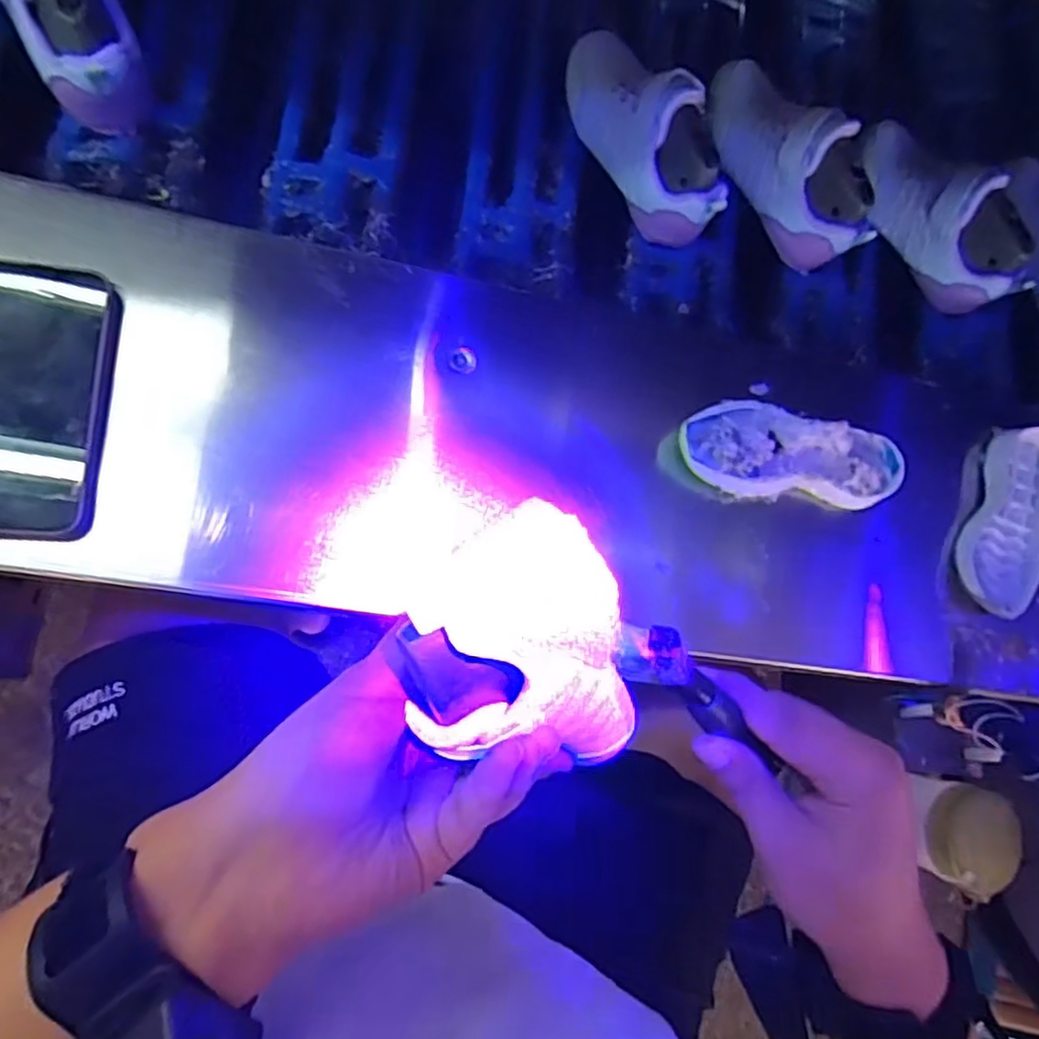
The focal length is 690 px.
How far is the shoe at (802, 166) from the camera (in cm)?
56.5
